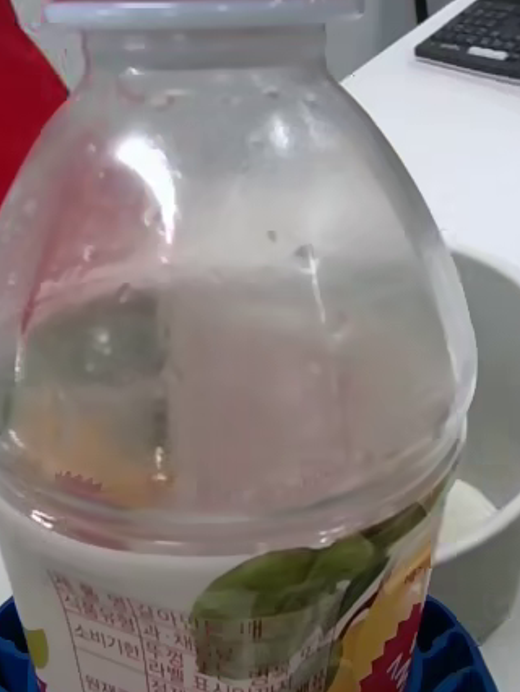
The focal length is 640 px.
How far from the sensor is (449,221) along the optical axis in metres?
0.706

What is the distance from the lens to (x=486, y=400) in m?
0.409

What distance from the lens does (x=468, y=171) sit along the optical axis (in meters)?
0.746

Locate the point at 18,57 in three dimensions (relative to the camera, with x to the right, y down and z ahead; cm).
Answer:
(-28.4, -33.9, 75.3)

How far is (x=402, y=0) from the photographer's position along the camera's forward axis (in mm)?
1898

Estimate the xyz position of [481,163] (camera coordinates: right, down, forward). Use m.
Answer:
(0.248, -0.204, 0.749)

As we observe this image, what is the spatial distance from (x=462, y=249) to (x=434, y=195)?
16.03 inches

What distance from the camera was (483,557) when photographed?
0.906 feet

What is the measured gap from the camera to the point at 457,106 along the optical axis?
32.73 inches

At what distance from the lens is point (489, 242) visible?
66.7cm

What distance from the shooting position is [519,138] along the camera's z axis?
75.4cm

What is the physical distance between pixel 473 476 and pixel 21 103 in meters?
0.658

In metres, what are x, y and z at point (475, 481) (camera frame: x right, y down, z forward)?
(0.164, 0.104, 0.494)

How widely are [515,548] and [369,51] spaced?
1.876m

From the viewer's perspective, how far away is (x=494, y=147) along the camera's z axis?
760 mm
